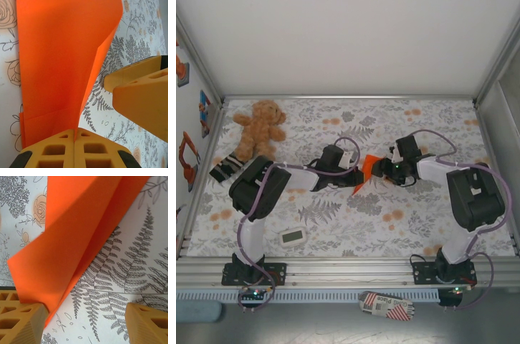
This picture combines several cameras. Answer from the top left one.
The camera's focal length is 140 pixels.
Report the depth difference of point [128, 128] with respect to point [13, 5]. [mm]
122
Quick one: point [135, 154] nearer the lens than point [72, 138]? (yes/no)
No
Which is nearest the camera out of point [34, 116] and point [110, 113]?
point [34, 116]
